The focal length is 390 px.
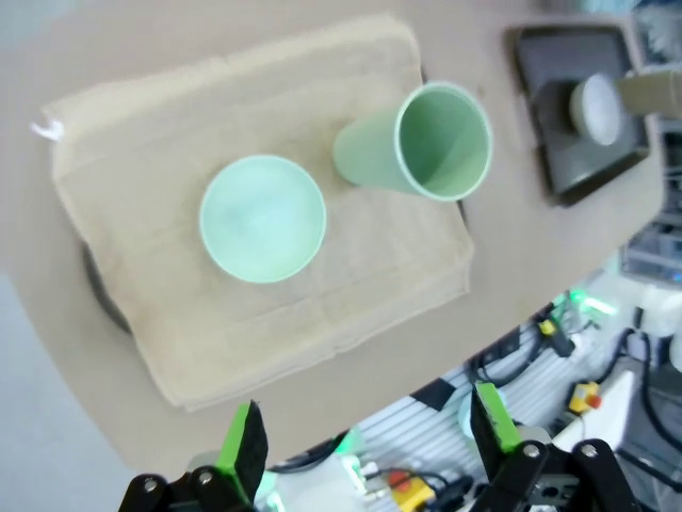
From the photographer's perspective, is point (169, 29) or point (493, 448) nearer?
point (493, 448)

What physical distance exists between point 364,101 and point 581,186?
0.438 metres

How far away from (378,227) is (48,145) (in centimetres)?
37.7

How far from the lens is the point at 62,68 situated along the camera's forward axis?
0.907ft

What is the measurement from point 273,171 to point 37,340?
0.307 meters

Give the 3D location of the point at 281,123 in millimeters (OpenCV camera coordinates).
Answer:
(-56, -149, 389)

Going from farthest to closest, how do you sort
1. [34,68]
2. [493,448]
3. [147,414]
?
[147,414] > [34,68] > [493,448]

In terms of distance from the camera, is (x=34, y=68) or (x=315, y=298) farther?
(x=315, y=298)

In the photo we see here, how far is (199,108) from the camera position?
1.137 ft

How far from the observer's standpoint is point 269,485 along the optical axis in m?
0.562

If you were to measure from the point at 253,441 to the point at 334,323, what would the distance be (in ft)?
1.123

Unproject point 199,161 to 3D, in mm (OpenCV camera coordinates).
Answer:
(-134, -102, 361)

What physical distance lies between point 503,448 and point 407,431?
765 millimetres

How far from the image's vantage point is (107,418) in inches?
14.51

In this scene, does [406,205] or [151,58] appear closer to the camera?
[151,58]

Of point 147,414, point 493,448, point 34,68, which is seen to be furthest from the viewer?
point 147,414

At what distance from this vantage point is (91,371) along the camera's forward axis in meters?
0.349

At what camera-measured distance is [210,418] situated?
1.410 feet

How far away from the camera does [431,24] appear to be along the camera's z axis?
45.1cm

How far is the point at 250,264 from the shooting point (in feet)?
1.199

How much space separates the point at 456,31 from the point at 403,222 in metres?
0.300

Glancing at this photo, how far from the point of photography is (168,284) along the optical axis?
1.211 feet

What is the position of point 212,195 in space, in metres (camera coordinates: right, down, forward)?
(-0.115, -0.065, 0.350)
